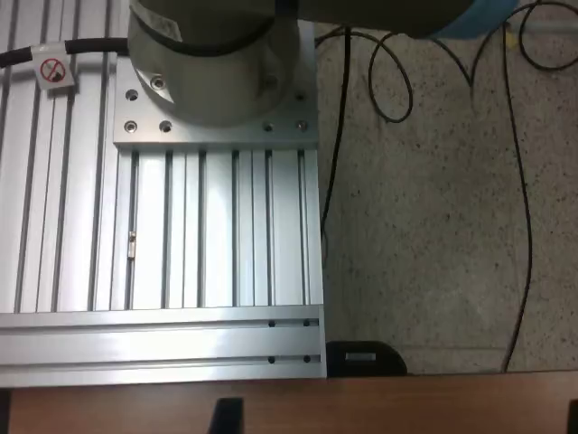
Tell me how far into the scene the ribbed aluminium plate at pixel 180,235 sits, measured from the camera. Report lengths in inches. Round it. 19 in
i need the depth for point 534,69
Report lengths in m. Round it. 1.38 m
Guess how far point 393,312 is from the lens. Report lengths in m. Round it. 1.21 m
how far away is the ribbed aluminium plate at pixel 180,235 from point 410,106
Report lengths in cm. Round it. 99 cm
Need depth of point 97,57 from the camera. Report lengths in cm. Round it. 52 cm
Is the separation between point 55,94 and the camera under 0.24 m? No
